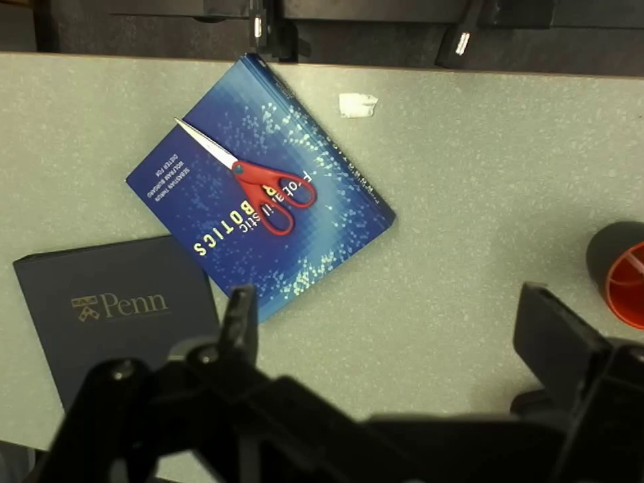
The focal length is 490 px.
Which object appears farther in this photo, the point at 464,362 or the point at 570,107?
the point at 464,362

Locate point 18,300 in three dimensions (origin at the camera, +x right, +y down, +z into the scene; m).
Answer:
(-0.445, 0.086, 0.694)

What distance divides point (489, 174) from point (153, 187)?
1.238ft

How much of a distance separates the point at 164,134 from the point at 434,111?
1.012ft

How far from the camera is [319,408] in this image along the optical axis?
91 mm

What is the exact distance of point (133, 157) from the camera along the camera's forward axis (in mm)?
592

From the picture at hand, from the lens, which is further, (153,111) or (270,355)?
(270,355)

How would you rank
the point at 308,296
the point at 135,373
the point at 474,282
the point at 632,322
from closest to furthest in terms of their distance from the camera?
the point at 135,373, the point at 632,322, the point at 474,282, the point at 308,296

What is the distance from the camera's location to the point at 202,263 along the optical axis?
23.31 inches

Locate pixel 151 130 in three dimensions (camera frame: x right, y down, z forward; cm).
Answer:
(-20.5, -13.3, 57.7)

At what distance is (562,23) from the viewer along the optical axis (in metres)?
1.190

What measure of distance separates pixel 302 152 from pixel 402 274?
7.27 inches

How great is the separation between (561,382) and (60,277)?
2.201 feet

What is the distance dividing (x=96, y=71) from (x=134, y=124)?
0.074 m

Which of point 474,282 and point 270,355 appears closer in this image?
point 474,282

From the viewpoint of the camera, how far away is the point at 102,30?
4.530ft

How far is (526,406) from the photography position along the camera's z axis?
1.811 feet

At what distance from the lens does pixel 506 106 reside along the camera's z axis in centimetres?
50.6

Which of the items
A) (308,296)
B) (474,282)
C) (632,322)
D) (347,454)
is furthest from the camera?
(308,296)

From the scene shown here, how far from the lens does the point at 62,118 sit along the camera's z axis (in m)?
0.593

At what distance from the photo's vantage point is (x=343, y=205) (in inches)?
20.90

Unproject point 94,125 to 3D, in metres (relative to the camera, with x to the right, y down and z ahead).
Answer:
(-0.279, -0.143, 0.588)

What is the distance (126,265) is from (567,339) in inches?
23.42
